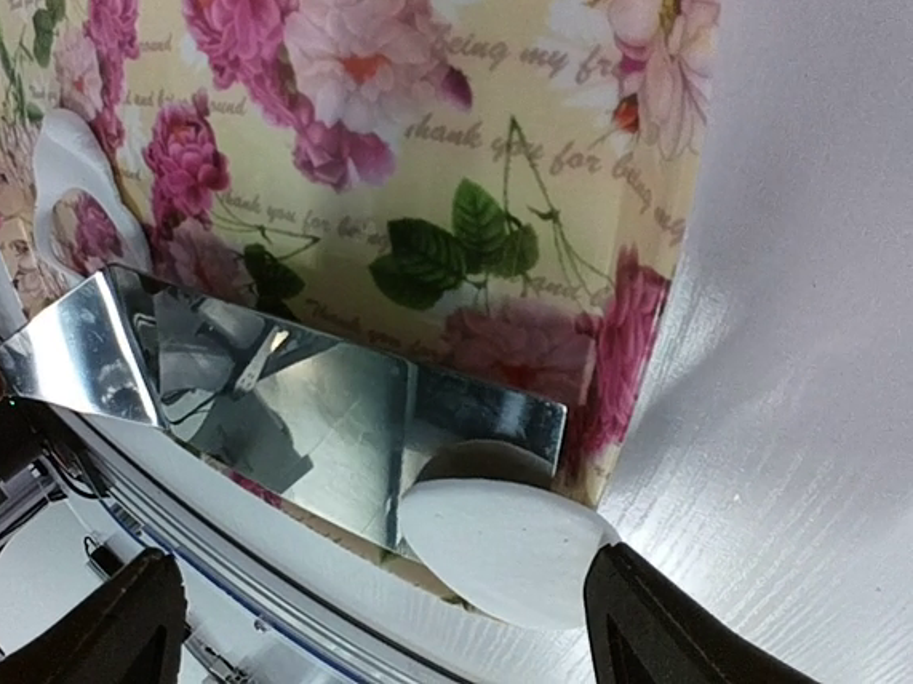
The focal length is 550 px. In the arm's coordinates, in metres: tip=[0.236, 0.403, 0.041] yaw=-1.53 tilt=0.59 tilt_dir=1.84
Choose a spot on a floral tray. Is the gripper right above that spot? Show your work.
Floral tray: at (410, 136)
Where the gripper would land: (448, 514)
Offset right in the image ~ -0.022 m
Offset up in the image ~ 0.067 m
Image right, in the arm's axes = (cos(yaw), sin(yaw)) = (cos(-1.53), sin(-1.53)) = (0.041, -0.999)
Image up, in the arm's axes = (-sin(yaw), cos(yaw)) = (0.999, 0.041)
Move = offset right * image right + offset up * image up = -0.022 * (0.041, -0.999) + 0.067 * (0.999, 0.041) = (0.066, 0.025) m
Goal = tip + move = (0.236, 0.403) + (0.066, 0.025) = (0.302, 0.428) m
Length of the move = sqrt(0.066**2 + 0.025**2) = 0.071 m
Lined up (within 0.02 m)? 0.071 >= 0.02, so no
